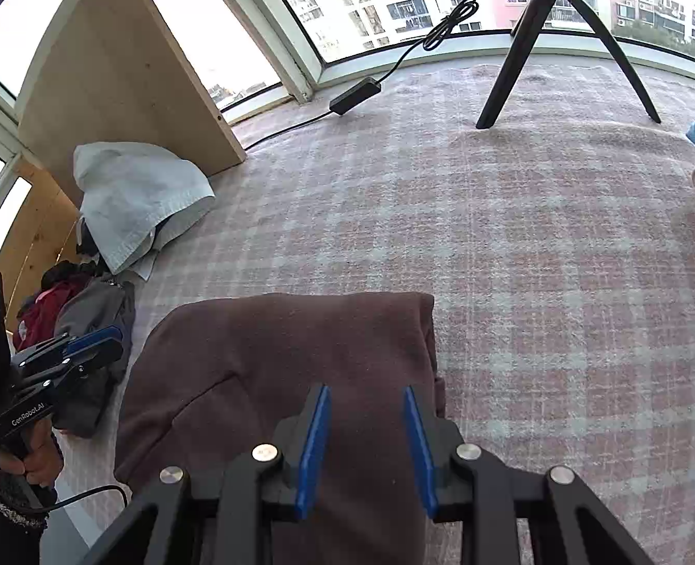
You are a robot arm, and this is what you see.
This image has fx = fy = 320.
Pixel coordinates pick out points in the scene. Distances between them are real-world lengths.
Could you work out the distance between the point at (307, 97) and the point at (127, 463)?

Roughly 46.8 centimetres in a straight line.

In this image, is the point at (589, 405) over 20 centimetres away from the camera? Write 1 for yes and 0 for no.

0

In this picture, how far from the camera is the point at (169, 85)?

That's 30.2 centimetres.

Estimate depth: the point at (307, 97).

It's 40.0 centimetres away.

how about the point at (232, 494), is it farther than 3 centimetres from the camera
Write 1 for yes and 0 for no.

1

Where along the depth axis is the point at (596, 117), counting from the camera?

It's roughly 19.8 centimetres from the lens.

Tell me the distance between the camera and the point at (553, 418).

13.1 centimetres or so.

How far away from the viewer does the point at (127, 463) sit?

I'd say 15.6 centimetres.

